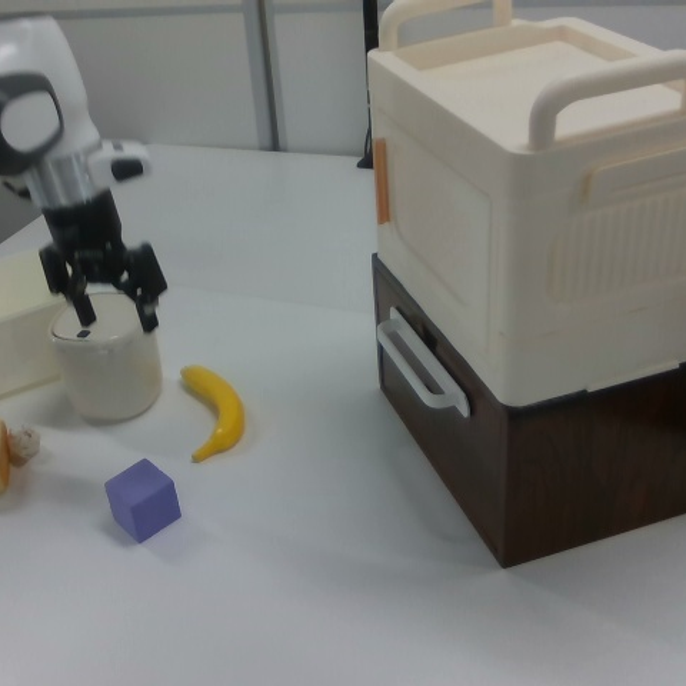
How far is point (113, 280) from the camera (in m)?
0.930
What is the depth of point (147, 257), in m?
0.915
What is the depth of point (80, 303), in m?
0.997
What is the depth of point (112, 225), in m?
0.910
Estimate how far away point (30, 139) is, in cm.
78.0
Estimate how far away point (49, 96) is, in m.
0.795
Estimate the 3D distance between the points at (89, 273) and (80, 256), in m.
0.021
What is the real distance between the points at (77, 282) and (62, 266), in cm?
4.2
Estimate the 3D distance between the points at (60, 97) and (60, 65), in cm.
3.0
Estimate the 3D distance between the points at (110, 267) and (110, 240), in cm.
3.2
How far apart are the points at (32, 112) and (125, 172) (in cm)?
13.0
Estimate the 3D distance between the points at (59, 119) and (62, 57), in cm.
6.4
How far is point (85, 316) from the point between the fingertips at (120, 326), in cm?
4.6
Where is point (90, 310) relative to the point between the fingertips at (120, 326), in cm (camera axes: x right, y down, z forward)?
-3.8, -1.9, 2.0
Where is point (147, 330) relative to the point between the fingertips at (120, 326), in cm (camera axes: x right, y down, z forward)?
3.5, 0.5, -3.6
